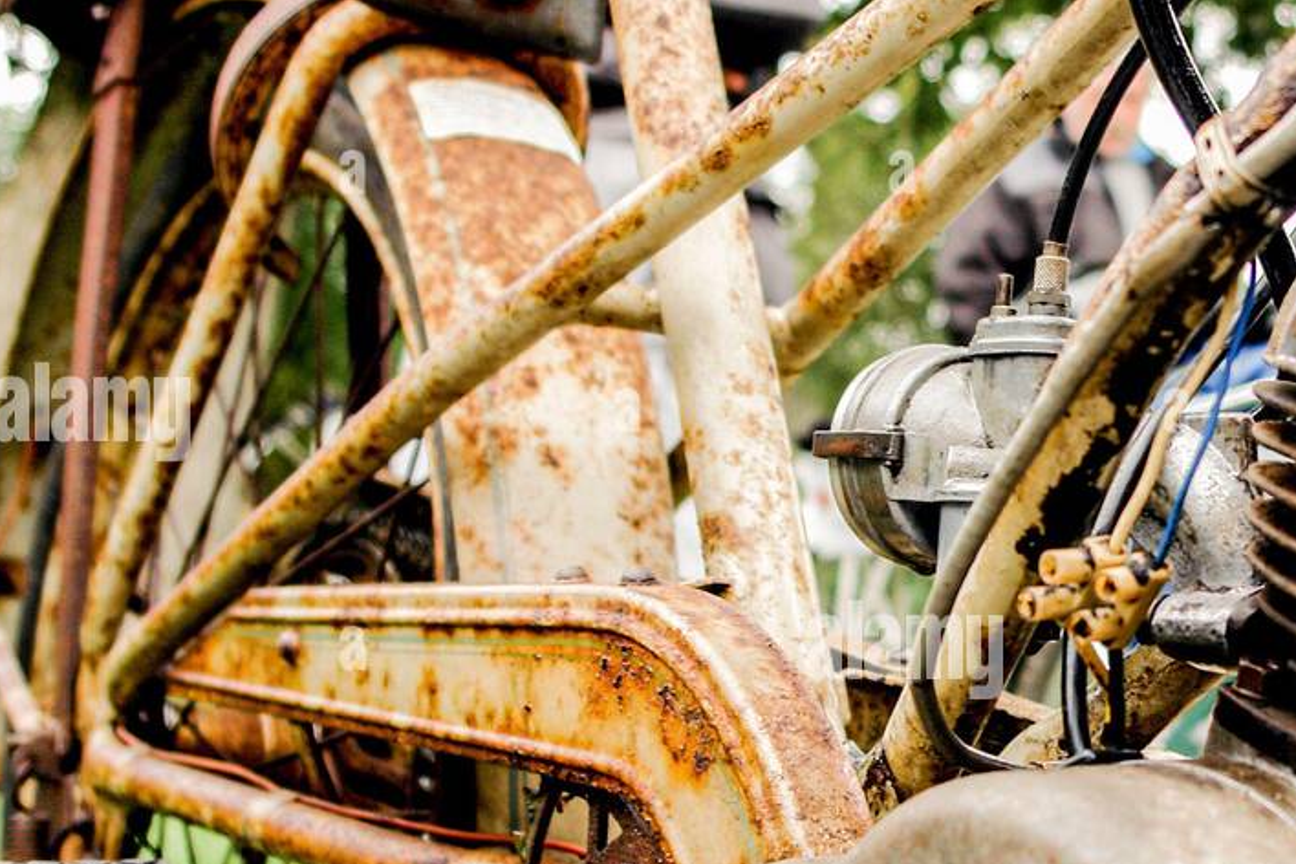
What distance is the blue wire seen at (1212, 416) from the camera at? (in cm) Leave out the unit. 67.4
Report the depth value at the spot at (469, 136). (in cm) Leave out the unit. 92.9
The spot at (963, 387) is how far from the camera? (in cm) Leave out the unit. 76.9
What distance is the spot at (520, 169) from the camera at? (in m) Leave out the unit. 0.932
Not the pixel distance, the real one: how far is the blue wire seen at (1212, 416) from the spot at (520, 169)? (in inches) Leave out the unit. 13.1
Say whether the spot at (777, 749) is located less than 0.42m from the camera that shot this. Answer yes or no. No
